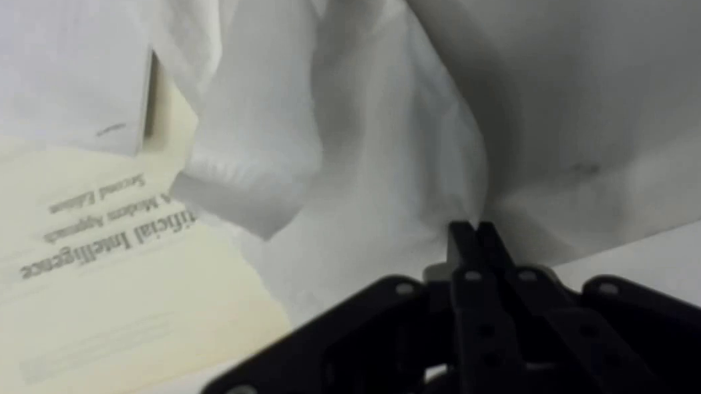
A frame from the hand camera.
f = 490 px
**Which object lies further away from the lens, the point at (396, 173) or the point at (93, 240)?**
the point at (93, 240)

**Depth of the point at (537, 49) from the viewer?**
17.9 cm

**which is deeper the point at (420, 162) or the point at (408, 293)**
the point at (420, 162)

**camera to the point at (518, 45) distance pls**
17.9 cm

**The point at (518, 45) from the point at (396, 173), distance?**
6.9 cm

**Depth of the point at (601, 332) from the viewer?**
9.4 cm

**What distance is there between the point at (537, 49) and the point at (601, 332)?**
12.0 cm

